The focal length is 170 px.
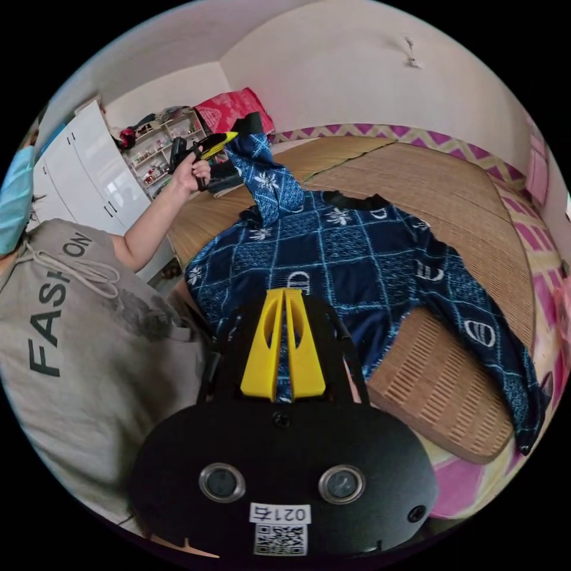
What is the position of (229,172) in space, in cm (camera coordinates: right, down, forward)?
(-42.8, -87.5, 102.5)

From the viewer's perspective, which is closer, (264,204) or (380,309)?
(380,309)

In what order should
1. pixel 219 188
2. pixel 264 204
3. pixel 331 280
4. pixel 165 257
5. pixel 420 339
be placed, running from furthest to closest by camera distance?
pixel 165 257, pixel 219 188, pixel 264 204, pixel 331 280, pixel 420 339

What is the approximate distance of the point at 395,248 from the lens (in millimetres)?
412

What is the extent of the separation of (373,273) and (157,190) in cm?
398.5

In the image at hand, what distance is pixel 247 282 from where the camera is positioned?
503 mm

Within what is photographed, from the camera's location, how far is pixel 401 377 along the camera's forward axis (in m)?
0.253

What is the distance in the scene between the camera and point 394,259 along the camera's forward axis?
0.394 metres

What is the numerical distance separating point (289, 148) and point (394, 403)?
268.7 cm

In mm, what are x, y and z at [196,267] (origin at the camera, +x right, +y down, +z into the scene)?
(-397, -100, 670)

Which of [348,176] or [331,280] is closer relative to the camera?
[331,280]

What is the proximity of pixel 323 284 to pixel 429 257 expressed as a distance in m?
0.311

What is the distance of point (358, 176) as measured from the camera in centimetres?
77.4

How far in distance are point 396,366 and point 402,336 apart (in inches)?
2.54

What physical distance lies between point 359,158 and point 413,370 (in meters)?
1.421

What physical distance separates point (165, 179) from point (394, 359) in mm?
4157

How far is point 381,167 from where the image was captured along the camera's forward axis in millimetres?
815

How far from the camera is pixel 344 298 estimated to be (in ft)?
1.241

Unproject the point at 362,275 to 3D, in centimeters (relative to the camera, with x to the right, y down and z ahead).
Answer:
(19.1, -3.8, 39.8)

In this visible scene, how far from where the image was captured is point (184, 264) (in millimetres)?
708

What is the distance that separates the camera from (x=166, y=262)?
288.2 centimetres

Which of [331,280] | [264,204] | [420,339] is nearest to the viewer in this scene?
[420,339]

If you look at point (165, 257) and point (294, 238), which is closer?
point (294, 238)
